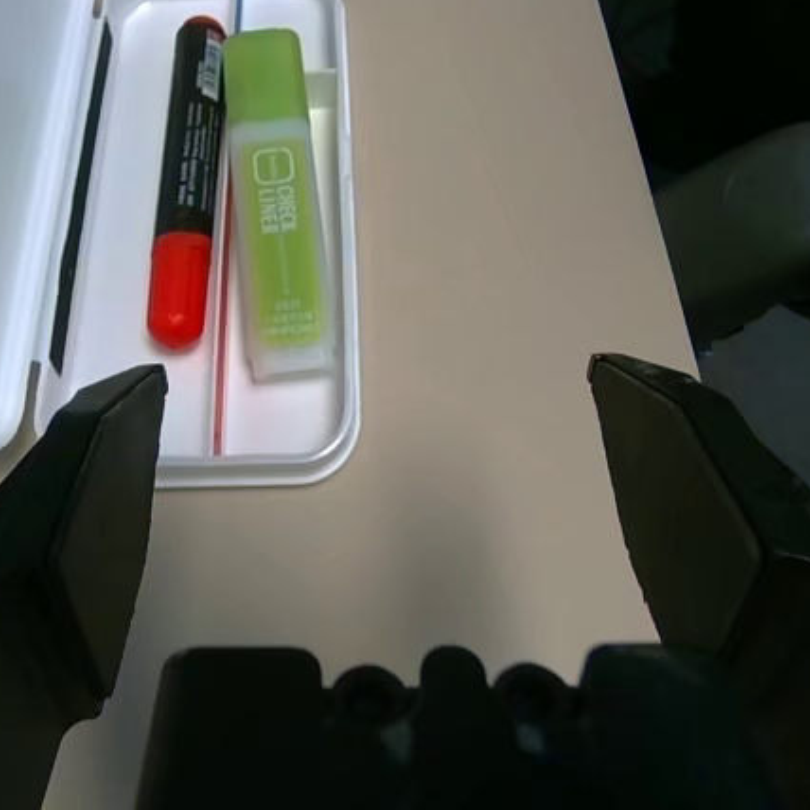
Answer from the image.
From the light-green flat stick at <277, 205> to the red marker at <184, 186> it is 0.03 metres.
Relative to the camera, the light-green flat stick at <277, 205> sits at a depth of 0.22 metres.
